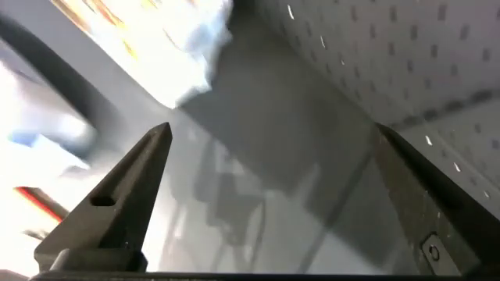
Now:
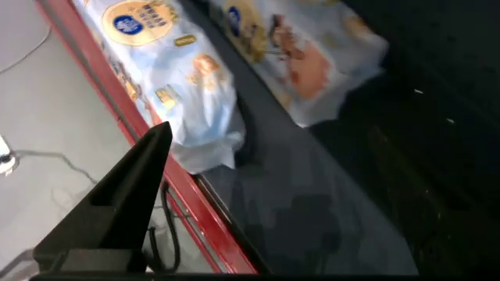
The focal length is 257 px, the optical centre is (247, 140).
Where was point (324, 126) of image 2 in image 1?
[197, 104]
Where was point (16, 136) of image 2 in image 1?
out of view
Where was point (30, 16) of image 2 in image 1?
out of view
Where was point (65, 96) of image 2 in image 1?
out of view
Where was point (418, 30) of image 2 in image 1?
out of view
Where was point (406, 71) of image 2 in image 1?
[280, 24]
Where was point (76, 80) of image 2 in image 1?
out of view
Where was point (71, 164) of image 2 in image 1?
out of view
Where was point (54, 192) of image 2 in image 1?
out of view
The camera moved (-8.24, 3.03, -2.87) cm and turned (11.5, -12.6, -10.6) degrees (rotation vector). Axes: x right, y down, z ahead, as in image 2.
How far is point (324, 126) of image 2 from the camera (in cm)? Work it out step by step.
Same point in image 1: (197, 104)
Lens distortion: small
With the camera's turn undone = (197, 104) rotated by (-11.5, 12.6, 10.6) degrees = (257, 153)
Parallax in x = 257 − 324 = -67 px
Pixels from centre = 257 − 247 = 10 px
Depth = (focal length × move right − pixels from centre × move ahead) / parallax = (257 × (-8.24) − 10 × (-2.87)) / (-67) = (-2117.68 − (-28.7)) / (-67) = -2088.98 / (-67) = 31.2 cm
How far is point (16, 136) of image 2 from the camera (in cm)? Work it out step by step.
Same point in image 1: out of view, so can't triangulate
Depth ≈ 115.0 cm
